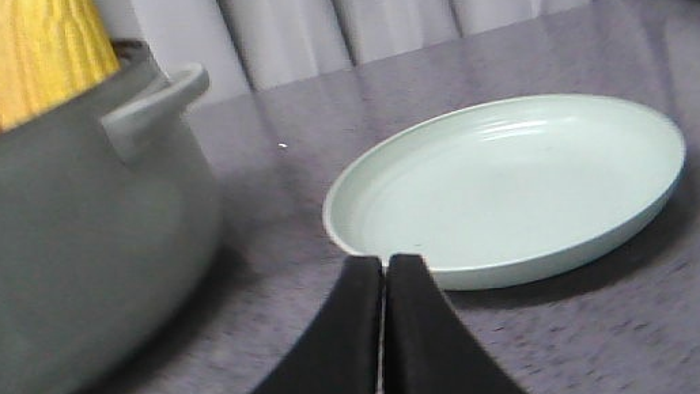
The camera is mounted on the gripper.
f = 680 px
Q: How far forward is the pot at (84,208), measured from the fingertips along where the gripper points? Reply in plain English.
A: The forward offset of the pot at (84,208) from the gripper's fingertips along the tool axis is 18.0 cm.
Q: In this wrist-cam shot, is the pot at (84,208) on the left or the right side of the fingers? Reply in plain English.
A: Relative to my fingers, the pot at (84,208) is on my left.
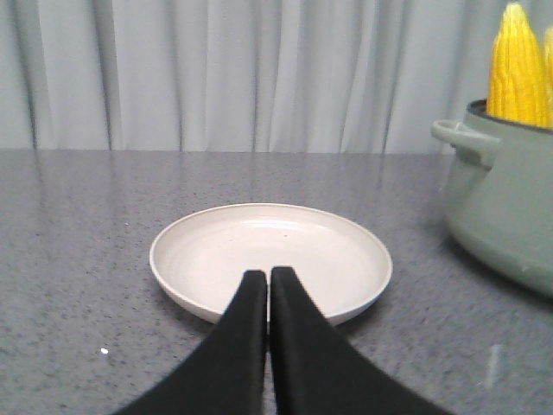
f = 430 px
Q: How far forward is the white plate at (202,254), measured from the fingertips along where the gripper points? Reply in plain English.
A: The forward offset of the white plate at (202,254) from the gripper's fingertips along the tool axis is 23.5 cm.
Q: In this wrist-cam shot, is the corn at (517,97) on the left or the right side of the fingers? Reply in plain English.
A: Relative to my fingers, the corn at (517,97) is on my right.
